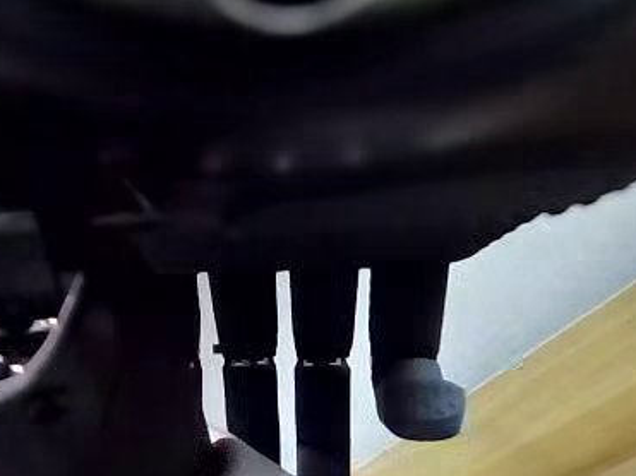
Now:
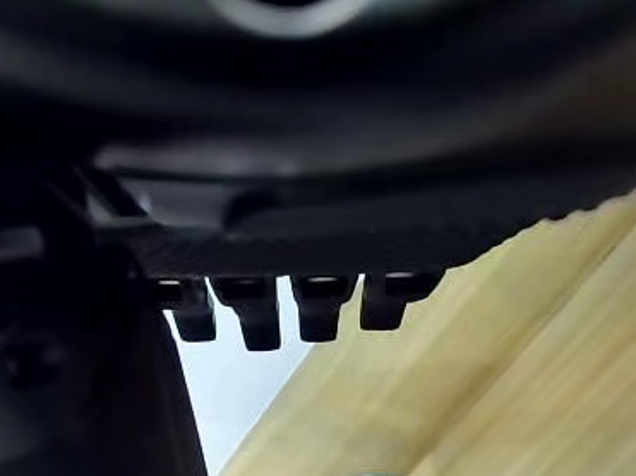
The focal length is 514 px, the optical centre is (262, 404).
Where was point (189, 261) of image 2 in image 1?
on the gripper
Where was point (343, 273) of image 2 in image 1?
on the gripper
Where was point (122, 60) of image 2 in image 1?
on the gripper
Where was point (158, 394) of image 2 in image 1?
on the gripper
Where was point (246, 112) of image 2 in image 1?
on the gripper
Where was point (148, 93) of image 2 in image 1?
on the gripper
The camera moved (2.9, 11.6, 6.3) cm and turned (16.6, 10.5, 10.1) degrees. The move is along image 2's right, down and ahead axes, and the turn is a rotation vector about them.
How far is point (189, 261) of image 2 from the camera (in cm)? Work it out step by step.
Match in image 1: it moves with the camera, so can't triangulate
Estimated depth: about 6.6 cm
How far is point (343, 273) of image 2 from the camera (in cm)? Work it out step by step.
Match in image 1: it moves with the camera, so can't triangulate
Estimated depth: about 7.0 cm
